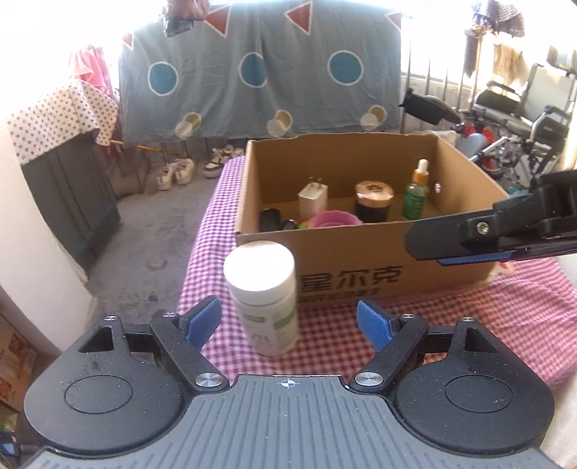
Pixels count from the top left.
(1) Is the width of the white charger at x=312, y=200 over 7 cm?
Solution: No
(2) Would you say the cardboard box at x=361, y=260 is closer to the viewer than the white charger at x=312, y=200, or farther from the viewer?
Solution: Closer
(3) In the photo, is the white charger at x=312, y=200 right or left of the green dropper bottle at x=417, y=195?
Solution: Left
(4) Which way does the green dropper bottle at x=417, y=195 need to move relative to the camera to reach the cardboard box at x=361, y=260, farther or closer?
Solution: Closer
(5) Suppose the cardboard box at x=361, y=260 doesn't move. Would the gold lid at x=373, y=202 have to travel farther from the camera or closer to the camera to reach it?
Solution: Closer
